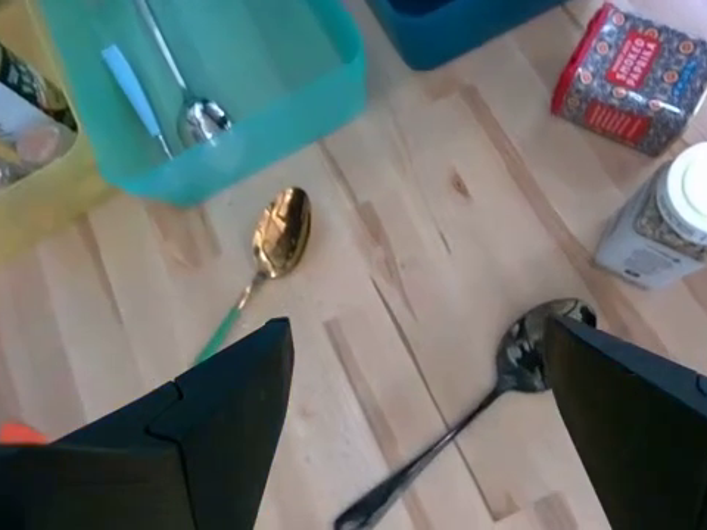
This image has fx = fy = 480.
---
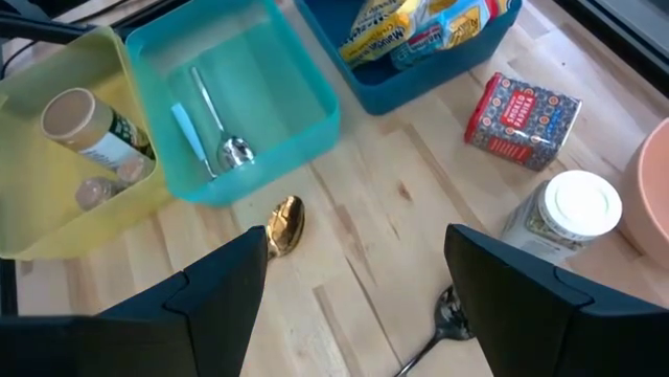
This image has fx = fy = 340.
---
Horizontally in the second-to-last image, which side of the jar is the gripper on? left
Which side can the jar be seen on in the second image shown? right
